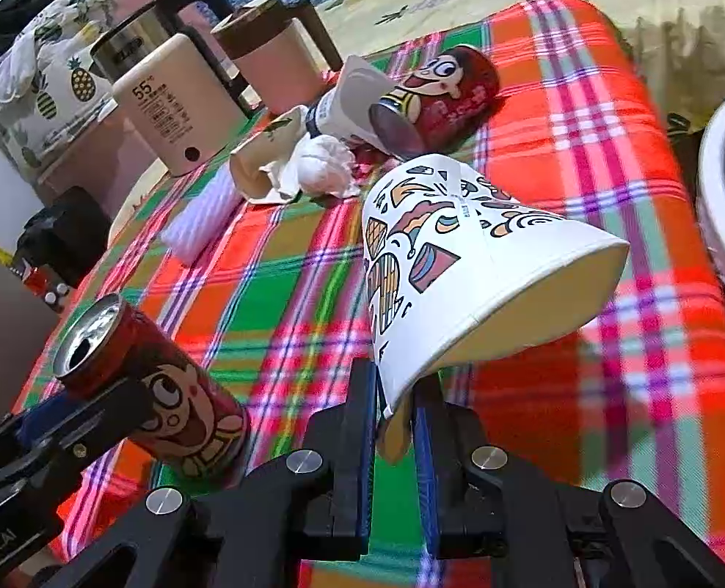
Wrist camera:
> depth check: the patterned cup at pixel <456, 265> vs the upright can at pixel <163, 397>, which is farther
the upright can
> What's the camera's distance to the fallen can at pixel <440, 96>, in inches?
about 10.3 inches
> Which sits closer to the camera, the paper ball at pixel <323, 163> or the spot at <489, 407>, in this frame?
the spot at <489, 407>
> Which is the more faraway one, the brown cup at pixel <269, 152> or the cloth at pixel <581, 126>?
the brown cup
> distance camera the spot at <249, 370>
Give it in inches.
about 9.4 inches
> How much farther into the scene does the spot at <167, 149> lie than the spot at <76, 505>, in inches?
about 11.4 inches
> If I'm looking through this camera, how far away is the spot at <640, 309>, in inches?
about 6.0 inches
